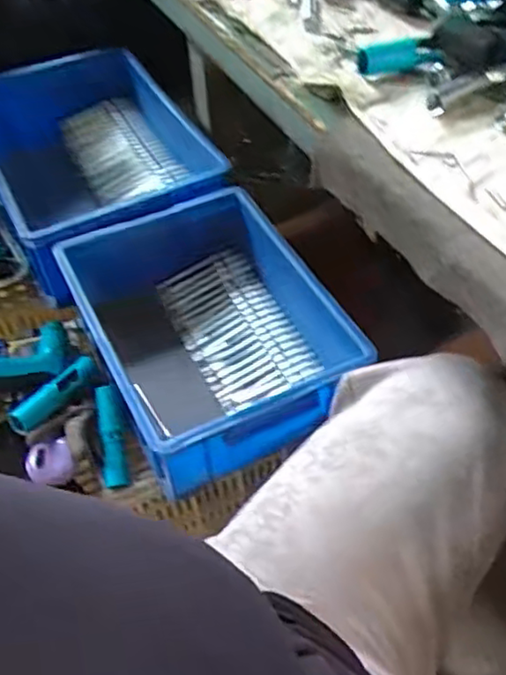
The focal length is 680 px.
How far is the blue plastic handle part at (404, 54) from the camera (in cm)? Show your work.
Opposite edges: (356, 63), (439, 49)
Actual size ~ 8.4 cm
Size in pixels = sqrt((439 - 356)**2 + (63 - 49)**2) = 84 px
Distance from the camera = focal length * actual size / size in pixels = 680 * 8.4 / 84 = 68.0 cm
